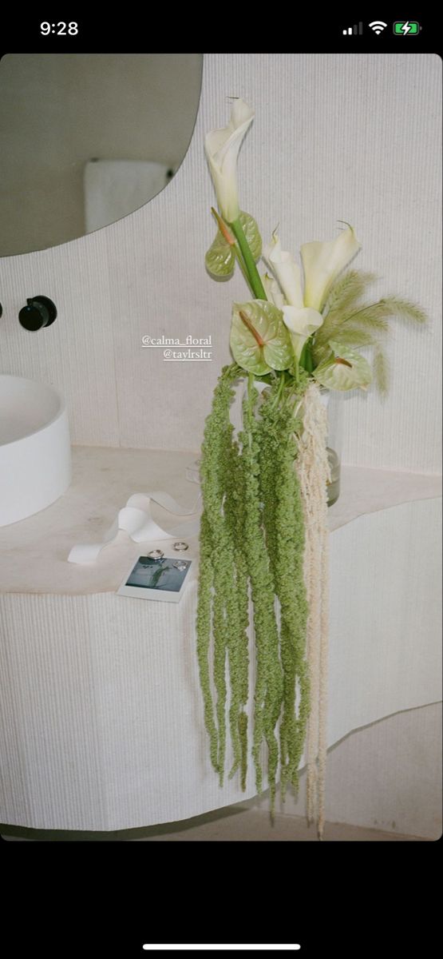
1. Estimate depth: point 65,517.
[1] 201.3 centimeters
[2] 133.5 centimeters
1
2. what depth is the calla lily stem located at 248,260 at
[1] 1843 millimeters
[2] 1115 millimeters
1
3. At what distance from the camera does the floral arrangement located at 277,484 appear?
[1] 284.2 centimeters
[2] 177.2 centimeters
2
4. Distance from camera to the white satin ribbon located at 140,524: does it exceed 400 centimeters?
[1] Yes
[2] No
2
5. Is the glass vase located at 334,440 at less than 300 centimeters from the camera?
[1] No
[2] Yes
2
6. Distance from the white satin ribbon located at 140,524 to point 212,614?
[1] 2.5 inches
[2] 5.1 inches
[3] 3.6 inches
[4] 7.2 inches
4
